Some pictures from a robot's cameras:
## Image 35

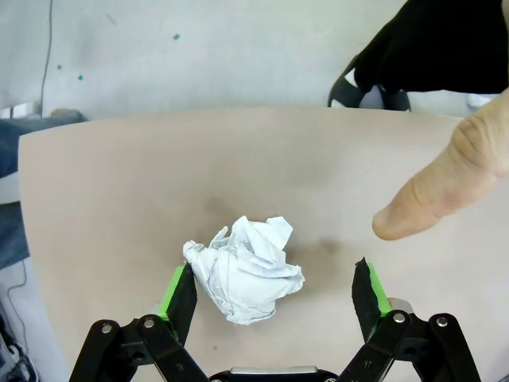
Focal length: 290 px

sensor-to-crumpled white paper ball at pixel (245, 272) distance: 0.134 metres.
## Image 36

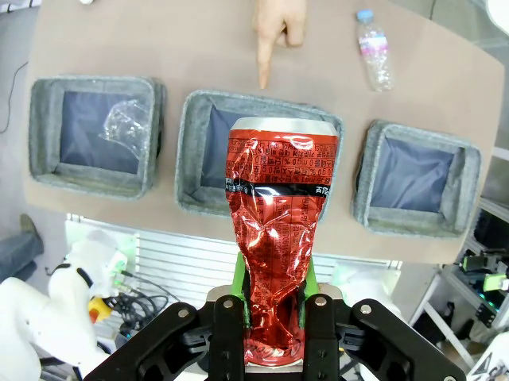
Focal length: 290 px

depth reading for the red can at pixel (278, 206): 0.113 metres.
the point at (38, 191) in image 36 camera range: 0.568 metres.
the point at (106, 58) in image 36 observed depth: 0.492 metres.
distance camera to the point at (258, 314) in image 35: 0.142 metres.
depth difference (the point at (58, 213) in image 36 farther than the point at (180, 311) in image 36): 1.409 metres.
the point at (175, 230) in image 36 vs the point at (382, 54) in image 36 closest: The point at (382, 54) in image 36.
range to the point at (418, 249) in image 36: 0.668 metres.
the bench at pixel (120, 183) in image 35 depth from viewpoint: 0.148 metres.
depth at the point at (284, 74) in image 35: 0.972 metres.
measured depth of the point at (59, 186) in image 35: 0.146 metres.
